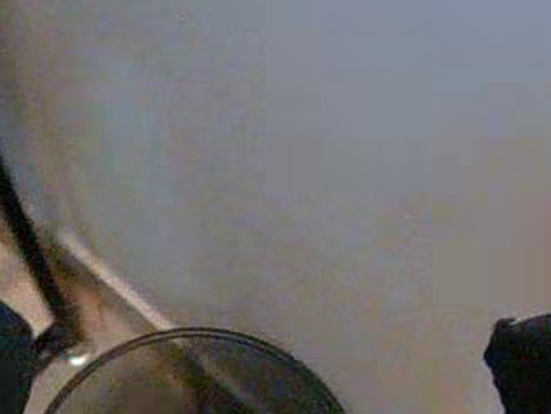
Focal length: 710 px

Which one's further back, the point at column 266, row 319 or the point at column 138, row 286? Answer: The point at column 138, row 286.
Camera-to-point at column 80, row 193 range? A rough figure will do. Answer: 24 inches.
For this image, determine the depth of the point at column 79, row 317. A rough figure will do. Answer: 31 inches.
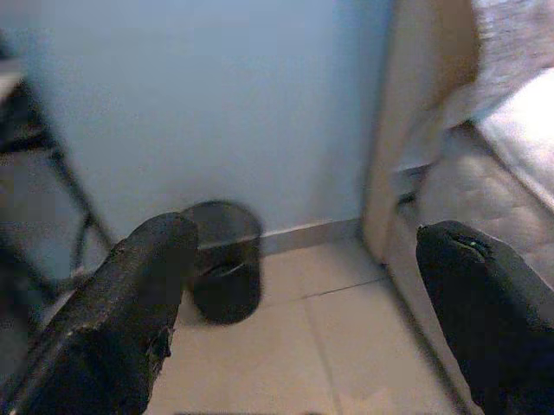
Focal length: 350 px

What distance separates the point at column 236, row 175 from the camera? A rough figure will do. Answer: 36 inches.
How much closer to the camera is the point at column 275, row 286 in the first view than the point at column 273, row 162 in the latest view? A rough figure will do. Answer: 18 inches.
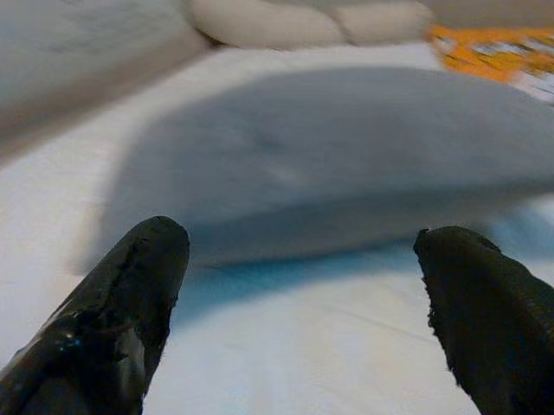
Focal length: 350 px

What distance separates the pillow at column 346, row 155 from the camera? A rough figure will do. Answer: 11 inches.
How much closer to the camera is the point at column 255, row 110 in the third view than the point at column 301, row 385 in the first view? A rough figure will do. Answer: 9 inches.
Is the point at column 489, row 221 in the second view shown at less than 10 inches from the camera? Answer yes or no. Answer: No.
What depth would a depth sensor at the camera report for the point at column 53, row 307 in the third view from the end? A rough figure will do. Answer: 28 inches.
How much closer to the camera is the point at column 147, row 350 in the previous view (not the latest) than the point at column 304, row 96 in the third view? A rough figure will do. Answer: 9 inches.
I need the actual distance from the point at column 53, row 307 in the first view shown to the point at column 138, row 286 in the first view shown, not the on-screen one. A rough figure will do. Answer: 4 inches.
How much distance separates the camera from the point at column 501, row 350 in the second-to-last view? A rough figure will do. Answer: 3 inches.
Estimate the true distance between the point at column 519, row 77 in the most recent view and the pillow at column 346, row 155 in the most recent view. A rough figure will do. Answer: 27 inches.
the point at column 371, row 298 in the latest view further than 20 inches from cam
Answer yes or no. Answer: No.
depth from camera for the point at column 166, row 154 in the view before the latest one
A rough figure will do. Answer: 33 inches.
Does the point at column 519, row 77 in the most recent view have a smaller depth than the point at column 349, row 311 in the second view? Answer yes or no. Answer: Yes.
